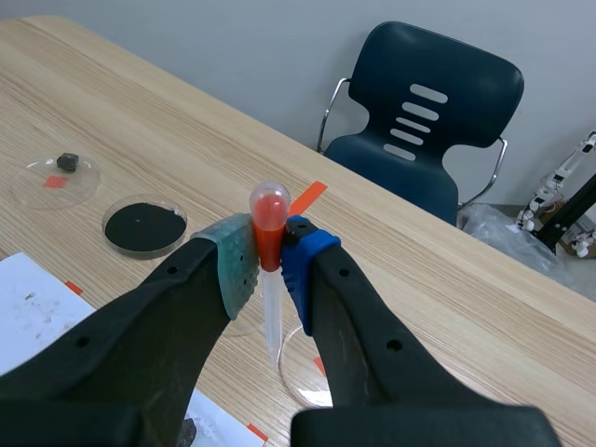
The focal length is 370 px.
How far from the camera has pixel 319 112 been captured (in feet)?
4.053

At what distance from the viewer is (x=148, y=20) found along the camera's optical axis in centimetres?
98.9

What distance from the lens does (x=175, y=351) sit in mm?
79

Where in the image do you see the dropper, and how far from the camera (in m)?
[272, 313], 0.142 m

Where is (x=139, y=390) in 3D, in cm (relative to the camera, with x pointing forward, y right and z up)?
(6.7, -3.1, -3.2)

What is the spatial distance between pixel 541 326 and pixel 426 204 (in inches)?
24.76

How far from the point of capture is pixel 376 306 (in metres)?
0.074

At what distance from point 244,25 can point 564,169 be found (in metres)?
1.334

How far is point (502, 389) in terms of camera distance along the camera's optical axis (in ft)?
1.233

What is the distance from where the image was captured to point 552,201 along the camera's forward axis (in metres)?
1.584

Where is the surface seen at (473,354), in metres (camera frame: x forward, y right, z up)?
(0.397, 0.187, -0.146)

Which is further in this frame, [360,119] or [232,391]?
[360,119]

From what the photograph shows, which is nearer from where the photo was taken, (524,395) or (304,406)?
(304,406)

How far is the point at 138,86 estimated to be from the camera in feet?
1.986

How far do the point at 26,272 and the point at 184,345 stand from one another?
1.164 ft

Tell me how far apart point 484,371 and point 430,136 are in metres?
0.846

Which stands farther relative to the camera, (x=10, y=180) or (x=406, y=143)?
(x=406, y=143)

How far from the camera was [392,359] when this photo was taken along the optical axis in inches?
2.40
